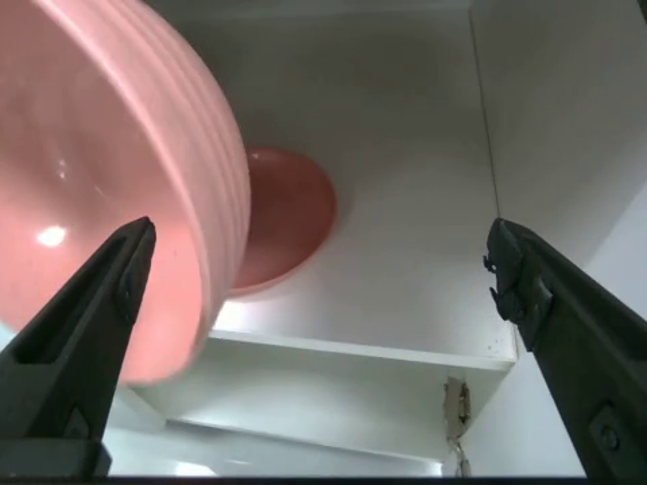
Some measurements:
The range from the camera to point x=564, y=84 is 23.8cm.
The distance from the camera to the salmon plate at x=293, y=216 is 36.3cm.
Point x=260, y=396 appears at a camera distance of 56.5cm.
